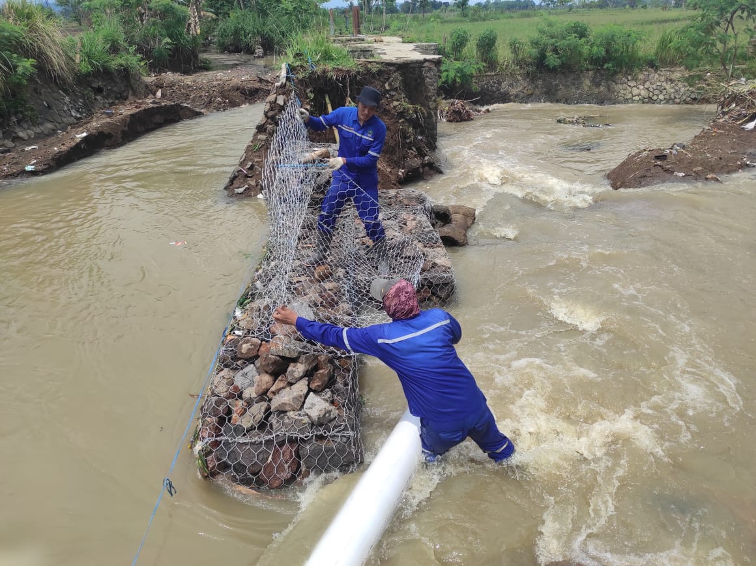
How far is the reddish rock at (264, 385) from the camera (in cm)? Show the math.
Edge pixels: (264, 372), (264, 395)
Real size ≈ 15.6 cm
Size in pixels = 395 - 372 = 23 px
Focal length ≈ 450 px
Distance = focal length · real size / size in pixels = 450 · 15.6 / 23 = 305.2 cm
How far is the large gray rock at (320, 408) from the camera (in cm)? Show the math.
Edge pixels: (305, 399), (333, 419)
Real size ≈ 22.3 cm
Size in pixels = √((333 - 305)² + (419 - 399)²) = 34 px
Distance = focal length · real size / size in pixels = 450 · 22.3 / 34 = 295.1 cm
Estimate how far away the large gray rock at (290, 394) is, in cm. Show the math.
Edge pixels: (270, 407), (308, 387)
Real size ≈ 28.5 cm
Size in pixels = √((308 - 270)² + (407 - 387)²) = 43 px
Distance = focal length · real size / size in pixels = 450 · 28.5 / 43 = 298.3 cm
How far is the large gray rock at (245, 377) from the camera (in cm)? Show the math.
Edge pixels: (234, 383), (255, 368)
Real size ≈ 19.0 cm
Size in pixels = √((255 - 234)² + (383 - 368)²) = 26 px
Distance = focal length · real size / size in pixels = 450 · 19.0 / 26 = 328.8 cm
